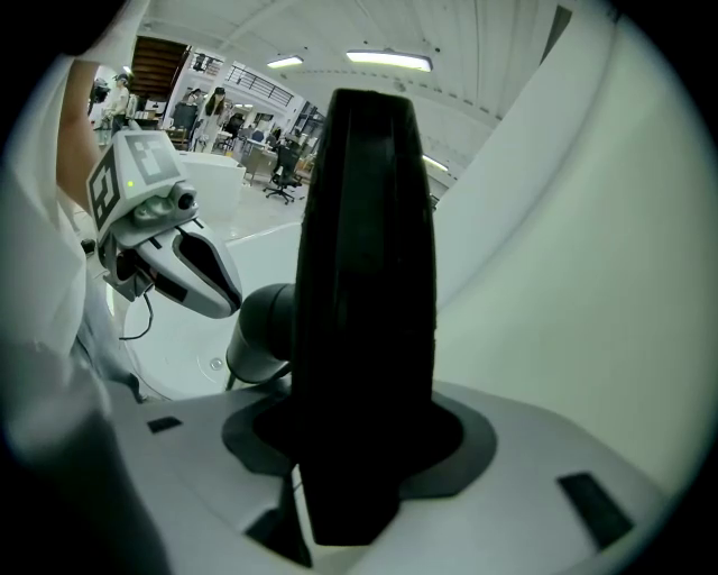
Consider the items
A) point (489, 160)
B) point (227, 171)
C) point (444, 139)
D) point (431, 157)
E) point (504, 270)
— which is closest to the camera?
point (504, 270)

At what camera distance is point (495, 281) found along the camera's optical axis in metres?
0.244

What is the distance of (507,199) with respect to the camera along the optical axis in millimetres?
289

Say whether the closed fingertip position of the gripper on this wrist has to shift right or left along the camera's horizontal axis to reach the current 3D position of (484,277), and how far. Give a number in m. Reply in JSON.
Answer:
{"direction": "right", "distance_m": 0.257}

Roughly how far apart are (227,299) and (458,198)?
48.2 centimetres

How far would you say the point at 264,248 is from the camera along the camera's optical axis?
874 mm

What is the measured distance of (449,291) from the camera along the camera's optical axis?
1.332 feet

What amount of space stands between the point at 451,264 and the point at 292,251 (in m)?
0.975

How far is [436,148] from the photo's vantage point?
127.81 inches

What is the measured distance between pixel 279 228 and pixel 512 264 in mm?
1078

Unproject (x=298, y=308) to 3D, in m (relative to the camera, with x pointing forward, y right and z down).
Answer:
(0.063, -0.024, 0.008)

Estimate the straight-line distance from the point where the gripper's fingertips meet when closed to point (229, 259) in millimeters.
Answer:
178

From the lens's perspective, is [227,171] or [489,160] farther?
[227,171]

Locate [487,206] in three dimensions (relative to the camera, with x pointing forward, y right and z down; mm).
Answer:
(318, 299, -193)

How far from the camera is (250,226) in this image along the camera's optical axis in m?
2.067

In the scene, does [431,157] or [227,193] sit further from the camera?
[431,157]

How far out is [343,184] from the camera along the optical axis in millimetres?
65

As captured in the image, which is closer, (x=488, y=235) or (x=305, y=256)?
(x=305, y=256)

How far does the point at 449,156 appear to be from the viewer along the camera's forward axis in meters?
3.229

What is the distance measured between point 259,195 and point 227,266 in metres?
3.638

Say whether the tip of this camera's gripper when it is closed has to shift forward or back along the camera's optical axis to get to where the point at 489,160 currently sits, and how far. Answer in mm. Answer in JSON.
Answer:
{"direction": "forward", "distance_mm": 179}

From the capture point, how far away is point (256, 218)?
2261mm

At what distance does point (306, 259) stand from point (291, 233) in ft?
3.603

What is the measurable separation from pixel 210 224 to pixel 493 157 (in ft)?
8.926

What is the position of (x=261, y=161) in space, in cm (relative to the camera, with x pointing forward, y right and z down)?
(276.7, -204.8, -267.4)

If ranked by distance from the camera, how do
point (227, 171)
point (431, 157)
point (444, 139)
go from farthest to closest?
point (431, 157)
point (444, 139)
point (227, 171)

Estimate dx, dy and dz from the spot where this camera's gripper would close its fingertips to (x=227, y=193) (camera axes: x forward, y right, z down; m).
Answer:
(1.602, -1.724, -1.293)
